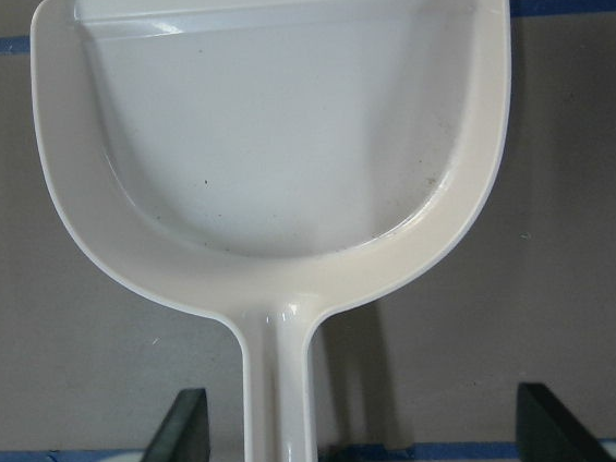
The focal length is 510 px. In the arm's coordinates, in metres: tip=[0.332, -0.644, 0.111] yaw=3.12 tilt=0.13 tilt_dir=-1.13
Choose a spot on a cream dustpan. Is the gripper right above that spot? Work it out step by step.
Cream dustpan: pixel (268, 149)
Going straight down, the gripper lands at: (355, 320)
Offset right in the image ≈ -0.044 m
Offset up in the image ≈ 0.094 m
Image right, in the arm's axes = (cos(yaw), sin(yaw)) = (cos(3.12), sin(3.12)) = (-1.000, 0.022)
Image up, in the arm's axes = (-sin(yaw), cos(yaw)) = (-0.022, -1.000)
Move = offset right · image right + offset up · image up = -0.044 · (-1.000, 0.022) + 0.094 · (-0.022, -1.000) = (0.042, -0.095) m
New position = tip + move = (0.332, -0.644) + (0.042, -0.095) = (0.374, -0.739) m
Length of the move = √(0.042² + (-0.095)²) = 0.104 m
Lined up (within 0.02 m)? 0.104 ≥ 0.02, so no
